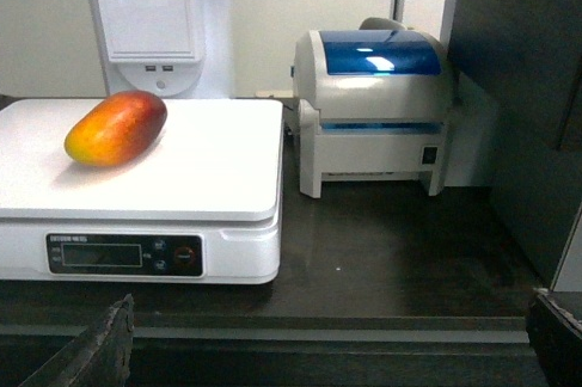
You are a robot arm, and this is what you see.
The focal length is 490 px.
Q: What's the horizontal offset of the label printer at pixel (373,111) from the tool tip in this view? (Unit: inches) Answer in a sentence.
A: The lateral move that lines the hand up with the label printer at pixel (373,111) is 3 inches to the right.
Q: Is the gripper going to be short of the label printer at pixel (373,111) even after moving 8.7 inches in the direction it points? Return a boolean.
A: true
